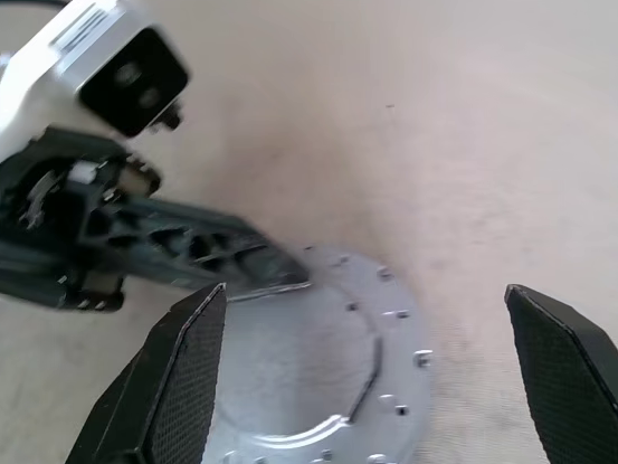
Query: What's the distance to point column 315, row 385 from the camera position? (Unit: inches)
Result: Somewhere near 6.2 inches.
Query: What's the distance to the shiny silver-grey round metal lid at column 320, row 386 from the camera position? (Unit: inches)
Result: Somewhere near 6.1 inches.
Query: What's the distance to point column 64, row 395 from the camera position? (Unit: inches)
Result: Somewhere near 7.2 inches.
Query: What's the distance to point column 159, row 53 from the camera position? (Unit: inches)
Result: Somewhere near 6.2 inches.
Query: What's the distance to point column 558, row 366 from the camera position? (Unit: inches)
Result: Somewhere near 3.1 inches.
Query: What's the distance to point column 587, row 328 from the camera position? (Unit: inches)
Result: Somewhere near 3.0 inches.
